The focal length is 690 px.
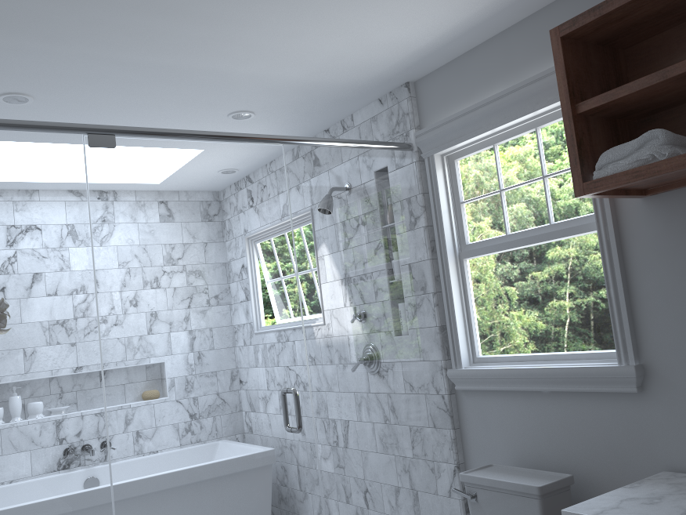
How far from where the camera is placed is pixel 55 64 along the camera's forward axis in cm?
278

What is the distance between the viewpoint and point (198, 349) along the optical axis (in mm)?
6842

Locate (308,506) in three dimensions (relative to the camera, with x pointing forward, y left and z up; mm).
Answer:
(5899, 287, -2106)

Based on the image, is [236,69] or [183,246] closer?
[236,69]

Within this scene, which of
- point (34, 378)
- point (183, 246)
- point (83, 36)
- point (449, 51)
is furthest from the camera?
point (183, 246)

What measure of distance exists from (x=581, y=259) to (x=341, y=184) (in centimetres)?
865

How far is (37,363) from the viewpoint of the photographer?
20.5 ft

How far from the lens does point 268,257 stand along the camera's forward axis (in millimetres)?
7357

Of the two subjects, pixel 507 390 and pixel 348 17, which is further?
pixel 507 390

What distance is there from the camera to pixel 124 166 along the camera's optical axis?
7.54 m

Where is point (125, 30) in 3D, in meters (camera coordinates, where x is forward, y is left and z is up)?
(2.55, 0.79, 0.83)

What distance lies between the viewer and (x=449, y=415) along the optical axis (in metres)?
3.27

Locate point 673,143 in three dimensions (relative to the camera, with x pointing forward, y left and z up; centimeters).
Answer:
(201, -97, 34)

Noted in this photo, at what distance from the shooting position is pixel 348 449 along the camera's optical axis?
5818mm

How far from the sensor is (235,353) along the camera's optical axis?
7.01 metres

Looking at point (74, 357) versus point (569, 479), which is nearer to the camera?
point (569, 479)

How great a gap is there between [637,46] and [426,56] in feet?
3.28

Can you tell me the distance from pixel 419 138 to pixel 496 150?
1.38 feet

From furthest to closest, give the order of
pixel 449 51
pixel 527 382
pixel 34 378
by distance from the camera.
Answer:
1. pixel 34 378
2. pixel 449 51
3. pixel 527 382

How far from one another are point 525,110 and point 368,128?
1.11 meters

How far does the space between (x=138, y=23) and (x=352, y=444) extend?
4.18 m

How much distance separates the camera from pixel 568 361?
2.75 meters

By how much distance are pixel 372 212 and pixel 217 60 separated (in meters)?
4.20
